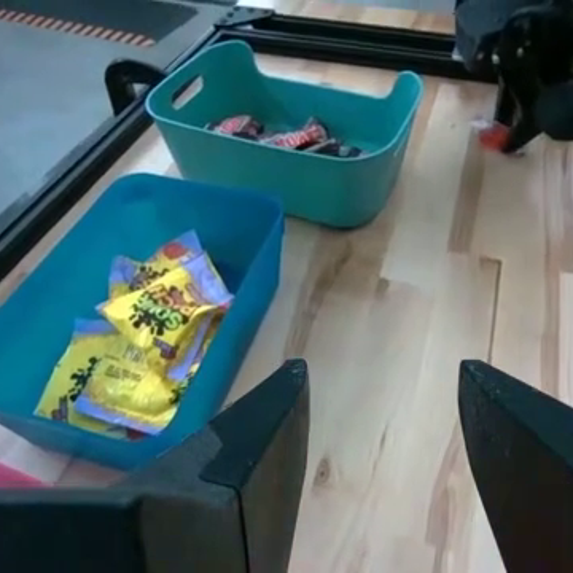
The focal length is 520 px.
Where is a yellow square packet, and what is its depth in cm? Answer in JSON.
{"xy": [134, 272], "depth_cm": 35.4}
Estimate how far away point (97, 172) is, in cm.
46.1
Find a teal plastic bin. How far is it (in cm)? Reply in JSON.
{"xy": [331, 190], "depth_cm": 37.6}
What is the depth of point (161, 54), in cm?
251.6
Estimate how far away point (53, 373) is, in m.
0.315
